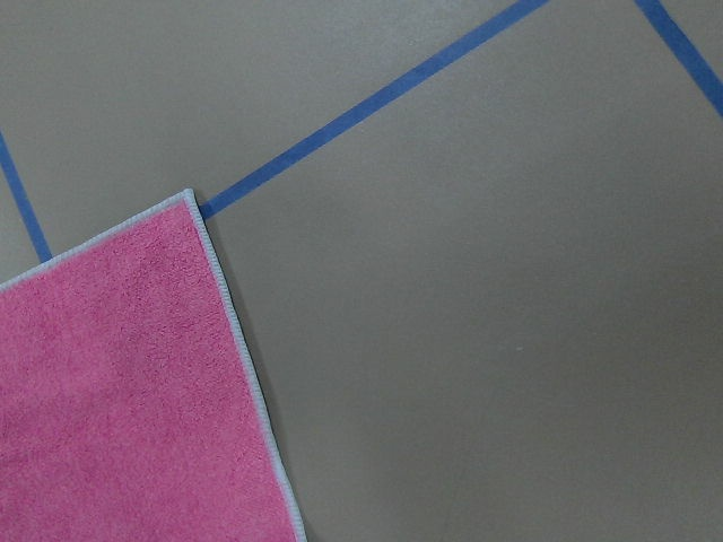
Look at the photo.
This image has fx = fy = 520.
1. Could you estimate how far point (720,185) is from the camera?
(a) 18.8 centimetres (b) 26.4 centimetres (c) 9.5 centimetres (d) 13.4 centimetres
b
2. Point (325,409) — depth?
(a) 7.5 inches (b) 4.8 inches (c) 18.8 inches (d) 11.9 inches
d
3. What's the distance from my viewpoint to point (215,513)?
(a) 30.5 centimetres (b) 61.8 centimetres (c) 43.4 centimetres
a
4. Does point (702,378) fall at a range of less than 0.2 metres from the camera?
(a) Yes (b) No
b
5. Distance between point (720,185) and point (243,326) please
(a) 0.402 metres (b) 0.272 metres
b
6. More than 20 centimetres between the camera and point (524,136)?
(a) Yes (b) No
a
